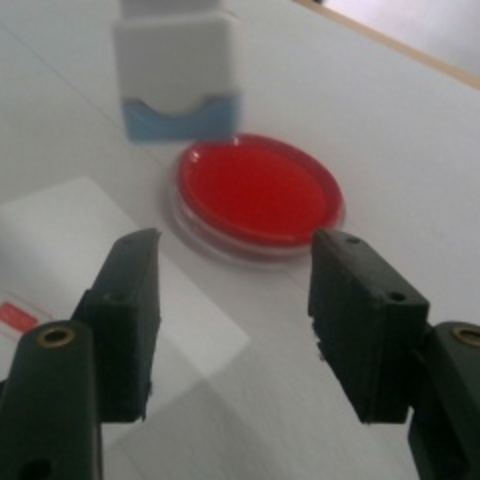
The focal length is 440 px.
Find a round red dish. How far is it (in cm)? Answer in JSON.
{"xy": [261, 193], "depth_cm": 19.2}
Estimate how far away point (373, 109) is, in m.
0.298
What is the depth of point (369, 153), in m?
0.256
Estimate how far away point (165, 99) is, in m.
0.089
